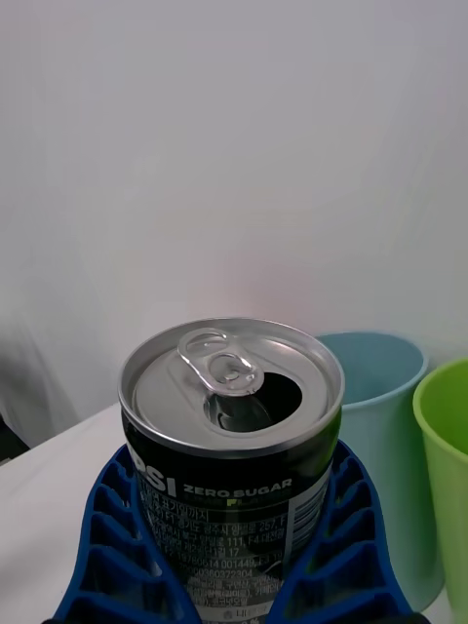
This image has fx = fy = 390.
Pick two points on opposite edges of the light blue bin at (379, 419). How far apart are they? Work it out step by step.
Physical size: about 24.9 cm
Opposite edges: (369, 333), (428, 604)
Size in the image = sqrt((428 - 369)^2 + (604 - 333)^2) = 277 px
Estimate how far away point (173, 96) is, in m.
0.502
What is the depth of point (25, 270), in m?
1.190
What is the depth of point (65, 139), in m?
0.736
